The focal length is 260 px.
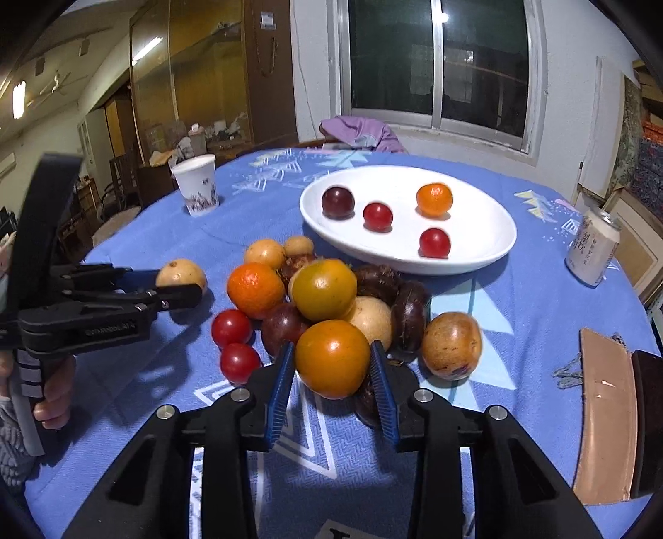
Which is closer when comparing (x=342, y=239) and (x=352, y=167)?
(x=342, y=239)

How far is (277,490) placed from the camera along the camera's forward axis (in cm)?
10.1

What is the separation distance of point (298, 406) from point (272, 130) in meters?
1.39

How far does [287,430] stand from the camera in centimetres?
13.0

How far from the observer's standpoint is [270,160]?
1.822 feet

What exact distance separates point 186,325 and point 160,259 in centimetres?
13.4

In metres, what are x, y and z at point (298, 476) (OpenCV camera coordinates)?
(-0.019, 0.105, 0.109)

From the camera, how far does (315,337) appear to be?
0.385 ft

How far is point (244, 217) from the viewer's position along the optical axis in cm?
33.2

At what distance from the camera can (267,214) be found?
33.4 cm

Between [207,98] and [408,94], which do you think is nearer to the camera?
[408,94]

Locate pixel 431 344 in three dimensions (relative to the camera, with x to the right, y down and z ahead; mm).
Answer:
(58, 36, 140)

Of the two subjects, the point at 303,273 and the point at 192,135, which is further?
the point at 192,135

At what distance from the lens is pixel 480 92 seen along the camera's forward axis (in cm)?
90.6

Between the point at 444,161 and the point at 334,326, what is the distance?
54.6cm

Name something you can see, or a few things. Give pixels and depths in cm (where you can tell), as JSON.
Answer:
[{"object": "dark plum", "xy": [338, 201], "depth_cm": 27.4}, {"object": "small orange", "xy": [434, 199], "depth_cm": 27.6}, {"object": "white oval plate", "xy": [477, 249], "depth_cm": 24.4}, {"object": "orange-yellow fruit", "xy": [332, 358], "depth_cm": 11.0}, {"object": "drink can", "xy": [593, 247]}]

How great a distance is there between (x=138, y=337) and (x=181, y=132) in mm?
2084

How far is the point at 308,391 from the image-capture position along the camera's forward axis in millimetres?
151
